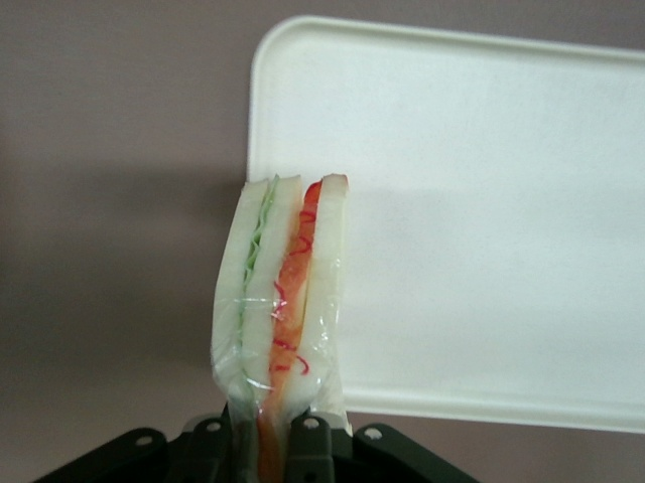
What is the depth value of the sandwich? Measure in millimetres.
145 mm
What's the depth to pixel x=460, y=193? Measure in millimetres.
271 mm
